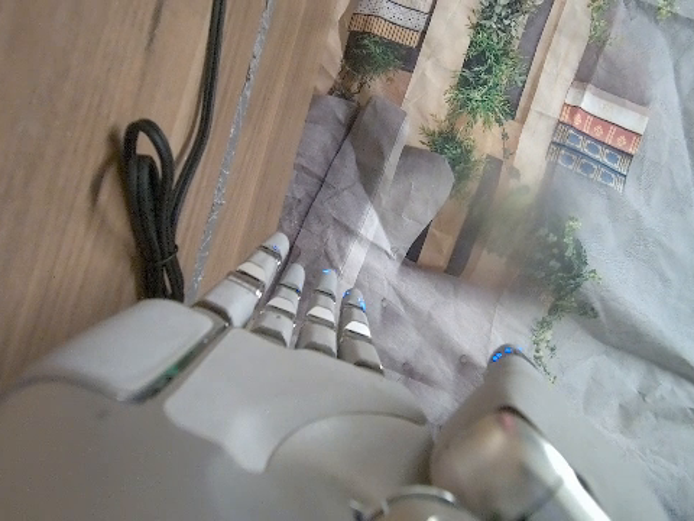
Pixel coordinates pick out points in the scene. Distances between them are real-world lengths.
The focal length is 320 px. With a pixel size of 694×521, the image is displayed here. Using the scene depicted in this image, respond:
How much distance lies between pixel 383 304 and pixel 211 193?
1.140 ft

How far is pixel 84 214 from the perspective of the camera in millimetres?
137

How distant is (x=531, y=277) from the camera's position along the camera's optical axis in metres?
0.544

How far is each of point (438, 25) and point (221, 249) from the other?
517 millimetres

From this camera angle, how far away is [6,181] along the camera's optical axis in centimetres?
10.3

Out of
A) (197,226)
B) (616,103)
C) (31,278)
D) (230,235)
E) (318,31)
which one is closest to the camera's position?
(31,278)

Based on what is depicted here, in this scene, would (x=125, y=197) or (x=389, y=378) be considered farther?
(x=389, y=378)

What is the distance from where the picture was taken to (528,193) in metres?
0.539

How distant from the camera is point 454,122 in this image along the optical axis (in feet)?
1.777

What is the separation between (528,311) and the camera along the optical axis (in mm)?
568

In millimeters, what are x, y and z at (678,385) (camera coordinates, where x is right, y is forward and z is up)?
(575, 552, -201)

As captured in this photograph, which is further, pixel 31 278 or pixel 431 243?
pixel 431 243

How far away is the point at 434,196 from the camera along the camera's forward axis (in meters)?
0.543

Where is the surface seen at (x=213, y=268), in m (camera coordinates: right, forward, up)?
(-0.124, 0.298, -0.007)

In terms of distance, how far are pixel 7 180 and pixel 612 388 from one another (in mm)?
768

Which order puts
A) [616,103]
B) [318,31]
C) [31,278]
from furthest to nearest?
[616,103] → [318,31] → [31,278]

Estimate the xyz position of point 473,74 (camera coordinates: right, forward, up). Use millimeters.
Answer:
(214, 555, 290)

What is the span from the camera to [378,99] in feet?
1.782

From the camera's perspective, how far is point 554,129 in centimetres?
55.5

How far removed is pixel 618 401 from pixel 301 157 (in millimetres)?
676

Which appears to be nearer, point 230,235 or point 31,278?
point 31,278

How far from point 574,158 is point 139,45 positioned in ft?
2.073

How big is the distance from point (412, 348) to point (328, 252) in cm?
20.4
